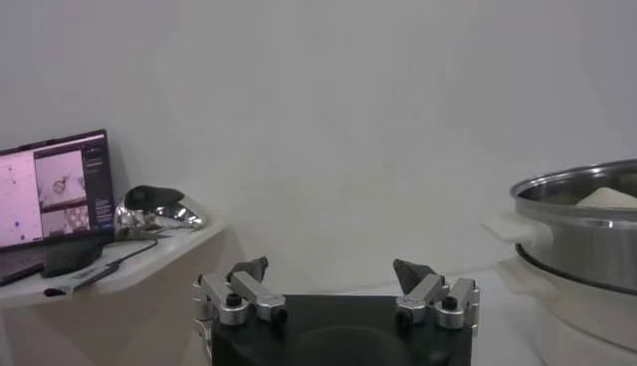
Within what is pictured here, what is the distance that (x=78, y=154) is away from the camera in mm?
747

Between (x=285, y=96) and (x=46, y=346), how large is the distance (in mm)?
926

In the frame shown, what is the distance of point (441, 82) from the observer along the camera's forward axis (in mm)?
666

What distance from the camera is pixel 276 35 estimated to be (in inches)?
27.32

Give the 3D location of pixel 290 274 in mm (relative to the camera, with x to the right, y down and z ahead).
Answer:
(-69, 209, 754)

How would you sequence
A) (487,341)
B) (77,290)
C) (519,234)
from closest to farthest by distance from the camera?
(519,234), (77,290), (487,341)

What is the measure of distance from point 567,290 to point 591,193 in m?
0.193

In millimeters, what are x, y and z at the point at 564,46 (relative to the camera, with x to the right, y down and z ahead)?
(477, -269, 631)

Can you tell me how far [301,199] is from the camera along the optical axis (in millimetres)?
729

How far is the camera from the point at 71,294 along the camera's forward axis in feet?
1.287

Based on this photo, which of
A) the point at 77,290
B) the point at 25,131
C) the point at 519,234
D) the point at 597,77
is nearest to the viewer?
the point at 519,234

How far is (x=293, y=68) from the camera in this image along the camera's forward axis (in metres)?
0.698

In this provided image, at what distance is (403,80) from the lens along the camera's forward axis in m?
0.675

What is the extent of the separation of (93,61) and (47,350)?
775mm

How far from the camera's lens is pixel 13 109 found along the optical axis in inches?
31.11

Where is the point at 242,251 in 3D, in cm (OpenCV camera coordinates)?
(-18.1, 15.5, 76.1)

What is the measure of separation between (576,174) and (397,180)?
317 mm

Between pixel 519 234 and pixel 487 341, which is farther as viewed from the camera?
pixel 487 341

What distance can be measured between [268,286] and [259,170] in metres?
0.273

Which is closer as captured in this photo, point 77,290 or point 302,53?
point 77,290

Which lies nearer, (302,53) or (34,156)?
(302,53)

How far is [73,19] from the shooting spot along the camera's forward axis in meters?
0.745

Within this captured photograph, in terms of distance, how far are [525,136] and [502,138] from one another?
4.4 centimetres
